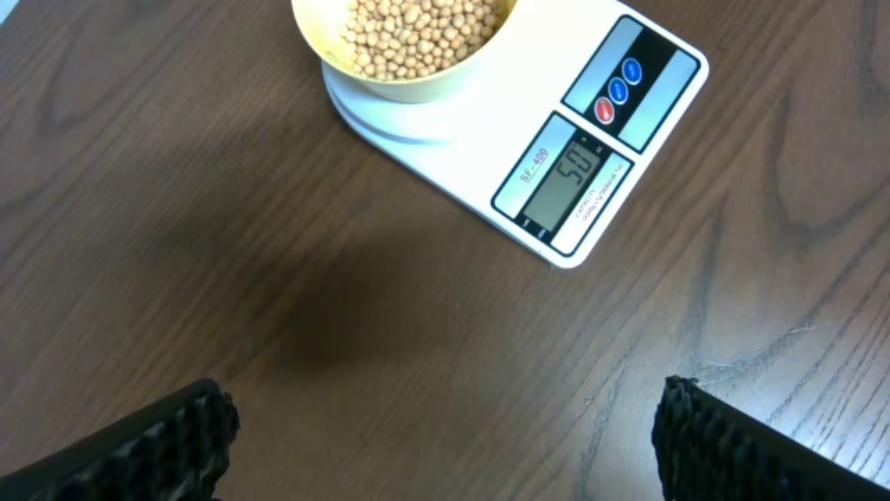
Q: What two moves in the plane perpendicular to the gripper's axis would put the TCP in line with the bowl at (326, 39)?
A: Move the gripper 6.4 centimetres to the left and 6.8 centimetres up.
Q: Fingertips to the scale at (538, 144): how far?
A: Estimated at 19.6 centimetres.
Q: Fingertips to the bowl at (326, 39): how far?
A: Estimated at 21.1 centimetres.
